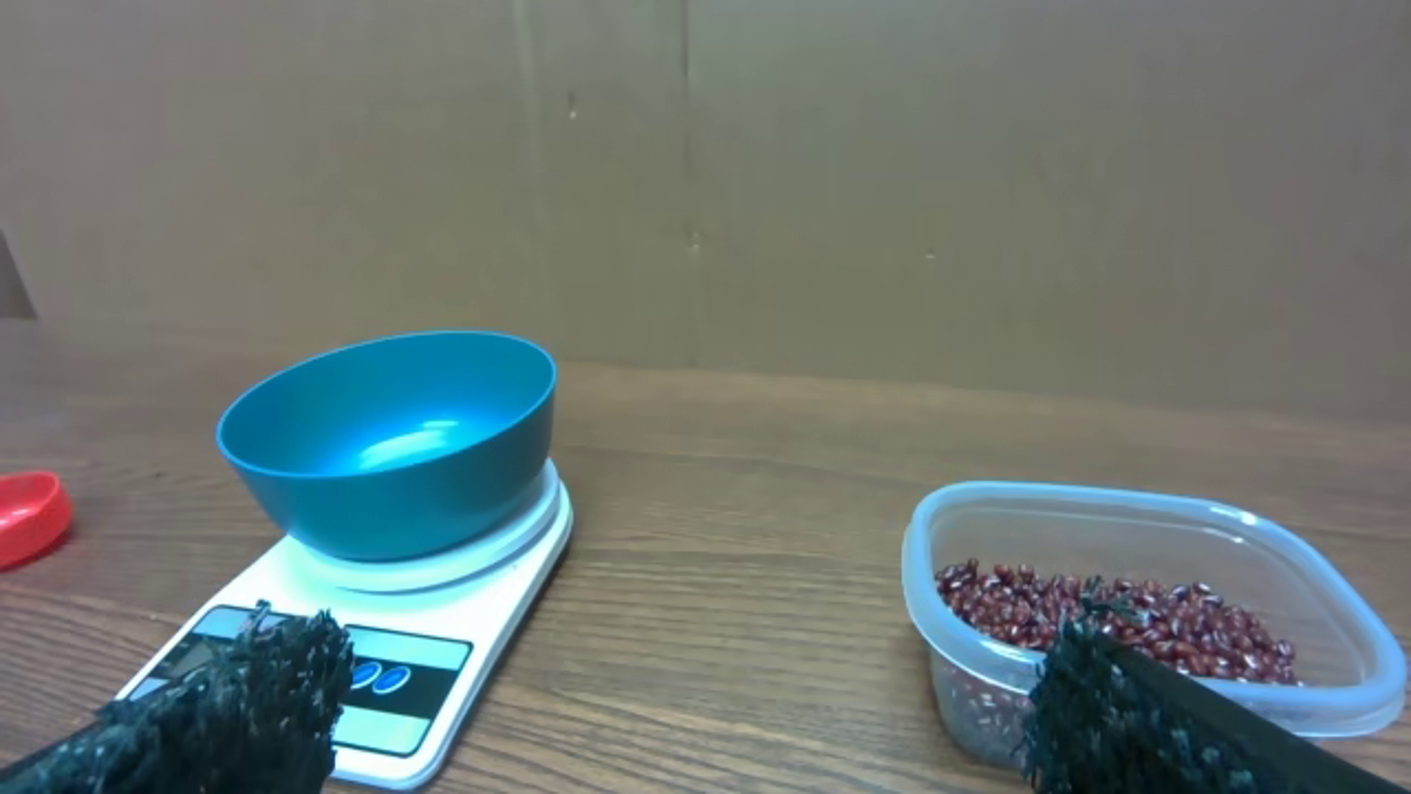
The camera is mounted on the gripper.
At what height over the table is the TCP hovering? 7.3 inches
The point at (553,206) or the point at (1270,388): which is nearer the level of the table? the point at (1270,388)
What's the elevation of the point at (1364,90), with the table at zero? 8.9 inches
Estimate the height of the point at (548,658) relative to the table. 0.0 inches
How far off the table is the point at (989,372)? 0.6 inches
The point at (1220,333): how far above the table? 2.4 inches
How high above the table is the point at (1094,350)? 1.6 inches
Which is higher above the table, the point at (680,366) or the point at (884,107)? the point at (884,107)
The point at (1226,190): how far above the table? 6.5 inches
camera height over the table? 10.2 inches
